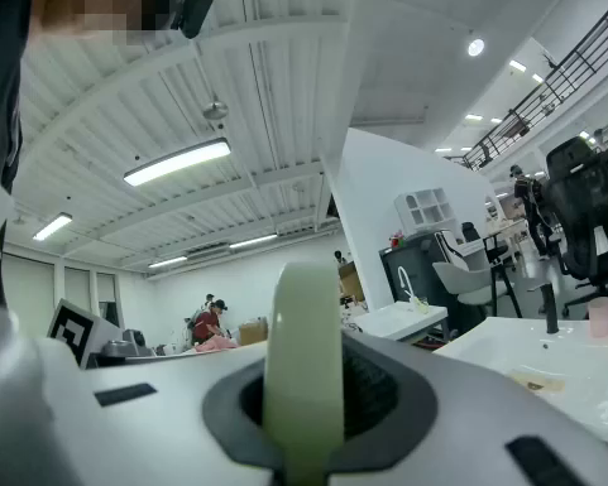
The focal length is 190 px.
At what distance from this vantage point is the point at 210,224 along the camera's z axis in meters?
3.940

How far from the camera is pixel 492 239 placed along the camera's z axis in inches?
103.62

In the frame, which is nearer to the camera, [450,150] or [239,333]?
[239,333]

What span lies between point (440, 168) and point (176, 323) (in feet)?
24.846

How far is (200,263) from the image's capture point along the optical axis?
16.093 feet

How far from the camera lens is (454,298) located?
53.57 inches

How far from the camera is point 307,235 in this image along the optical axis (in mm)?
5048

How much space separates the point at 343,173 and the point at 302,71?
121.8 cm

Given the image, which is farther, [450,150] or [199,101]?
[450,150]

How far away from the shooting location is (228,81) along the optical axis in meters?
1.288

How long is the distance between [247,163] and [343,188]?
133.0 centimetres

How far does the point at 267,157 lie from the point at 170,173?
1.313m

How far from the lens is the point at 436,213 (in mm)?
2846

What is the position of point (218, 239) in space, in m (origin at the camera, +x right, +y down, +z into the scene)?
(-2.015, -0.082, 4.342)

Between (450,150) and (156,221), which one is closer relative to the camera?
(156,221)

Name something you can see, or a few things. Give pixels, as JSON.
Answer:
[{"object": "soap dish", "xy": [537, 383]}]

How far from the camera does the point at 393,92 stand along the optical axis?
15.311ft

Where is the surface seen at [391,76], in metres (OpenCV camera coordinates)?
(2.395, -4.880, 4.068)
